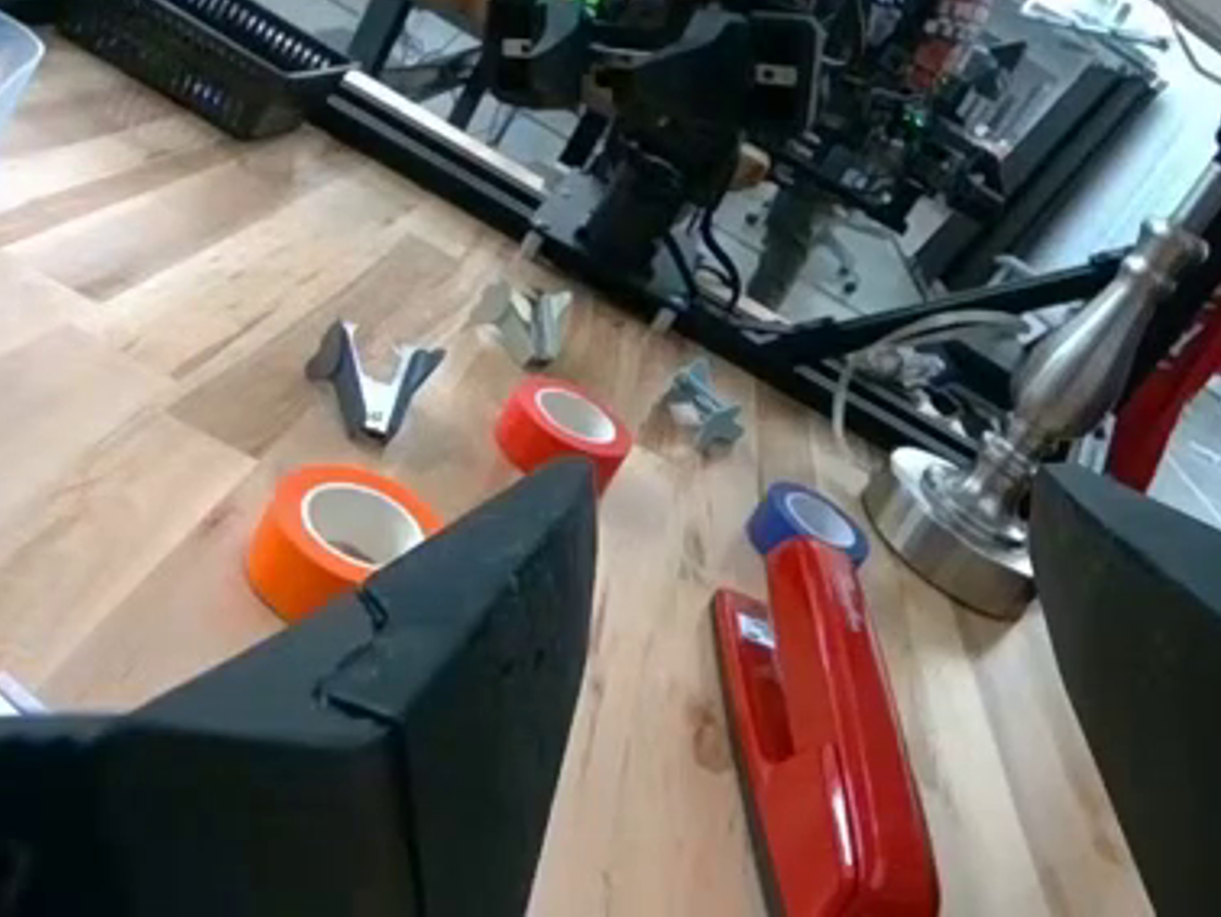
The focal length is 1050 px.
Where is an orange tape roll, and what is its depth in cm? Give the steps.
Location: (344, 516)
Opposite edges: (251, 580), (392, 482)
Size in the image = sqrt((392 - 251)^2 + (580 - 482)^2) = 172 px
Actual size ≈ 5.7 cm
Depth = focal length * actual size / size in the image = 1050 * 5.7 / 172 = 34.8 cm
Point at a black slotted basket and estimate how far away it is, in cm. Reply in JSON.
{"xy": [150, 14], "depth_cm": 60.4}
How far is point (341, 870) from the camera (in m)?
0.052
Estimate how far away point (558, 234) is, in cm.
75.2
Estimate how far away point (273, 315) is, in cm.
49.2
